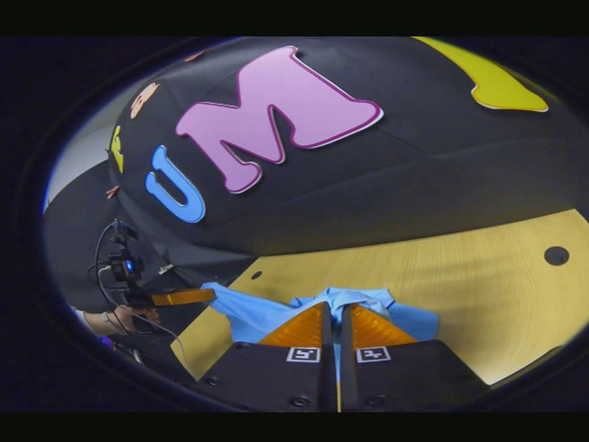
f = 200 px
The estimated depth of the point at column 443, row 162 from the camera is 10 inches.
The distance between the lens and the point at column 218, row 250 is 32 inches.
The point at column 259, row 91 has a depth from the camera of 11 inches.
Taking depth into account, the point at column 270, row 96 and the point at column 243, row 221 are 16 inches apart.
Ranking the point at column 270, row 96 and the point at column 243, row 221 by depth, the farther comes out as the point at column 243, row 221.
Looking through the camera, the point at column 481, row 215 is about 11 inches away.
In camera coordinates, the point at column 329, row 124 has a depth of 12 inches.
The point at column 443, row 162 lies at a distance from the point at column 218, row 250 of about 34 inches.
